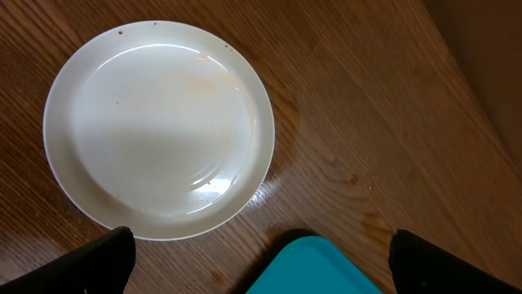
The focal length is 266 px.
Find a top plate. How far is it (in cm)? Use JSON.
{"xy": [158, 127], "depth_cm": 24.4}
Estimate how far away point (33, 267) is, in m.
0.214
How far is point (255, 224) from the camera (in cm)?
28.3
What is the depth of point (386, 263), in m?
0.346
